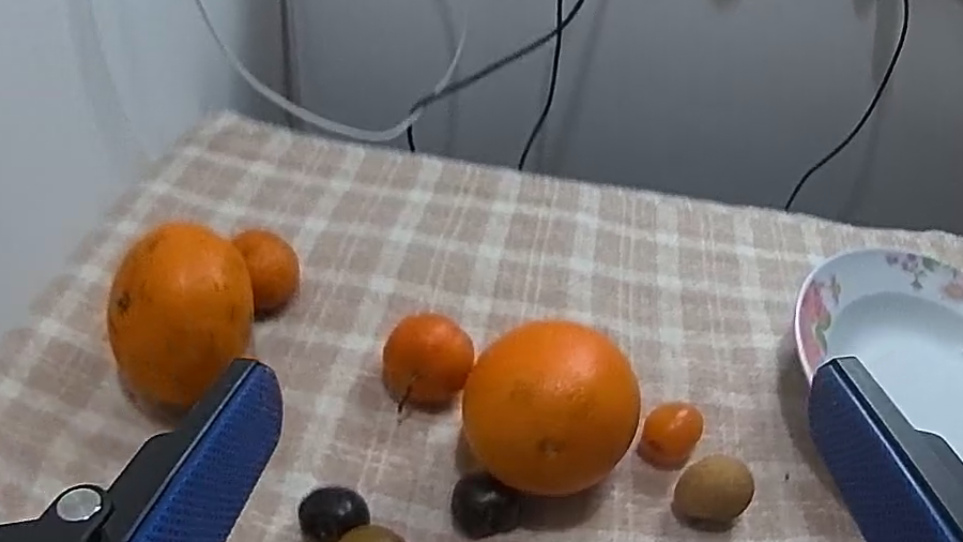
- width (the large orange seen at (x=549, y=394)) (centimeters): 6.2
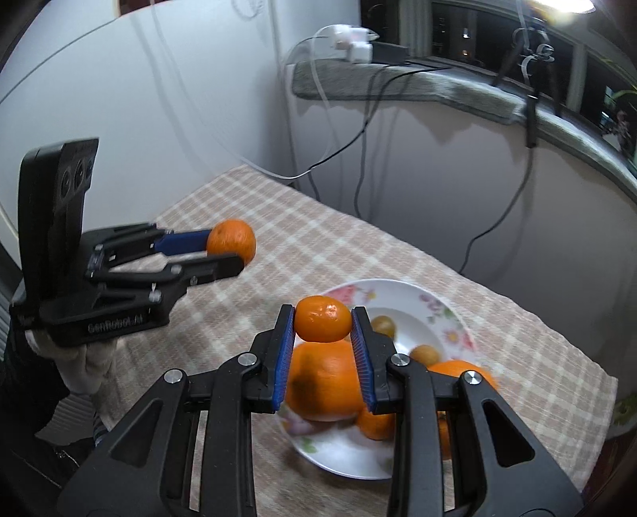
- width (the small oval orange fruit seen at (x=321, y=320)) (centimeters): 2.7
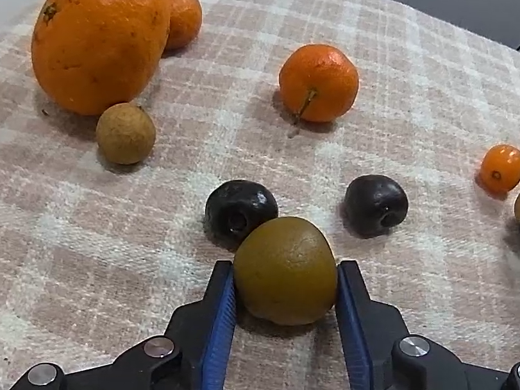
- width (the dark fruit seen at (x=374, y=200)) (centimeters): 2.5
